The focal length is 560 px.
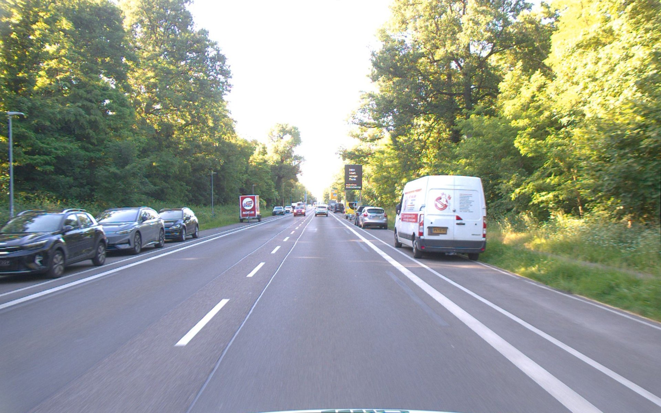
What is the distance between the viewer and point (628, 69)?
2656 cm

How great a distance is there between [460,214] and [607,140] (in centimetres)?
583

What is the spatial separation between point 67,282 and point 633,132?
56.4 feet

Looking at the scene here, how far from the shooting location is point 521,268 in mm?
13986

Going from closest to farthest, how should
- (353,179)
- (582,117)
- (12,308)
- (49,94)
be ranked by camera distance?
(12,308)
(582,117)
(49,94)
(353,179)

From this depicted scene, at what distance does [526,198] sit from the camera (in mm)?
27867

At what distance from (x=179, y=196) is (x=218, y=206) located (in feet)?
32.8

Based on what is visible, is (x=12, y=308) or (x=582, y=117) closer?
(x=12, y=308)

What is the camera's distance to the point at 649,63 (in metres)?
17.4

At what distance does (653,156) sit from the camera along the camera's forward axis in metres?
17.2

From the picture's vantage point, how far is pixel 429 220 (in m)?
16.3

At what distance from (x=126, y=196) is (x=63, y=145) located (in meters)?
5.30

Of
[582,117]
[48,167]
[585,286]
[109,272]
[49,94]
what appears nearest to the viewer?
[585,286]

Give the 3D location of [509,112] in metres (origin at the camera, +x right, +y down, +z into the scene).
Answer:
(9.40, -4.65, 30.06)

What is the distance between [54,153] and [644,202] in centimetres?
2997

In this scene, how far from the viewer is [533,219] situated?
81.4ft

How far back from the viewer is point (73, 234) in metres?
13.6

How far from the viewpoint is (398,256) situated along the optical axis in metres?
17.4

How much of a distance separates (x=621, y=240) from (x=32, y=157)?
31.8 metres

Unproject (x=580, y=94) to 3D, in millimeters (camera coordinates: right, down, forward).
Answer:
(13987, -5927, 31736)

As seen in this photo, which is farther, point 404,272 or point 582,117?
point 582,117

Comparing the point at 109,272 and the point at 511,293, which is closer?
the point at 511,293

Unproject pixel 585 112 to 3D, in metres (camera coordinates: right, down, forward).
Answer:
(14.05, -4.88, 31.28)
